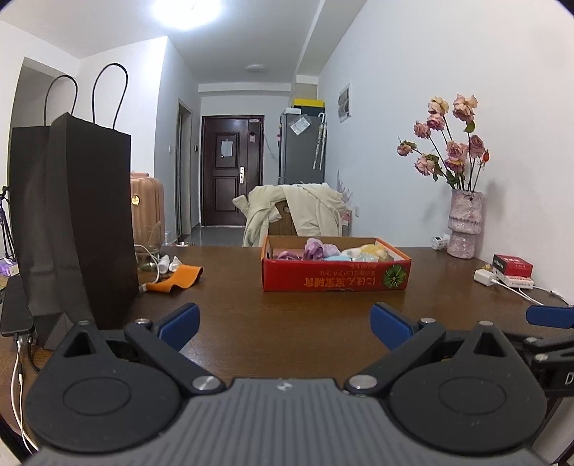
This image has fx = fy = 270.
### Tell me how far into the scene point column 443, row 197 sits, measured from the camera.
A. 1017 millimeters
B. 1970 millimeters
C. 525 millimeters
D. 271 millimeters
A

### How far does point column 504, row 248 sit from point column 85, row 229?
A. 2192 millimeters
B. 1521 millimeters
C. 1055 millimeters
C

### Which has the larger distance to the camera, point column 504, row 248 or point column 193, row 104?
A. point column 504, row 248
B. point column 193, row 104
B

### Is point column 85, row 229 in front of point column 100, row 362, as seen from the camera?
A. No
B. Yes
A

### Find the depth of point column 421, row 231.
A. 1209 millimeters
B. 625 millimeters
C. 2336 millimeters
D. 4513 millimeters
A

### Depth of point column 409, row 159 from the viewer?
A. 3399 millimeters
B. 1298 millimeters
C. 2101 millimeters
B

### What's the distance between point column 193, row 104 and point column 409, row 159?
A. 1219 millimeters
B. 2167 millimeters
C. 3850 millimeters
C

